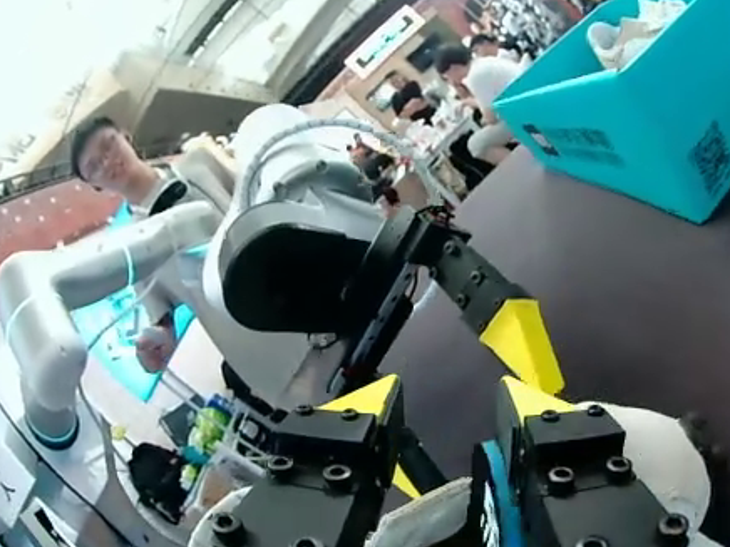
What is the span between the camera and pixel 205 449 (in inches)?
67.21

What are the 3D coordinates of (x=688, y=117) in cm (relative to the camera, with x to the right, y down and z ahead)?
(21.1, -10.6, 14.4)

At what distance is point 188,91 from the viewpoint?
4.703 metres

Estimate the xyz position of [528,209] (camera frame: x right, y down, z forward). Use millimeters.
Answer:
(230, -91, 458)

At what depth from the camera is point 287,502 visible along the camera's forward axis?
0.067 m

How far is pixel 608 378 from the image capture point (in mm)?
191

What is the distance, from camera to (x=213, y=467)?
1.638 m

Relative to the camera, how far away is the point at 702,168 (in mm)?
155

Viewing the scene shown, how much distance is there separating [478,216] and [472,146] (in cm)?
178.8

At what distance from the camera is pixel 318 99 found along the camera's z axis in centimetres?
644.7

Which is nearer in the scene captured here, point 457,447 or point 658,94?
point 658,94

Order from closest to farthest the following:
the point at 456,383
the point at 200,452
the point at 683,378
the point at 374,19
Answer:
the point at 683,378 < the point at 456,383 < the point at 200,452 < the point at 374,19

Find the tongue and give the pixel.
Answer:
(488, 541)

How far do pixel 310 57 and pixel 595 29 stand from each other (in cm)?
724.8

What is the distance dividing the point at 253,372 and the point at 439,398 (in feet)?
2.327

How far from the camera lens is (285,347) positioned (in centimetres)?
92.1

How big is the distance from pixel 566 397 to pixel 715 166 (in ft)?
0.698

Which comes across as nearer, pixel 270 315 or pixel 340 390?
pixel 270 315
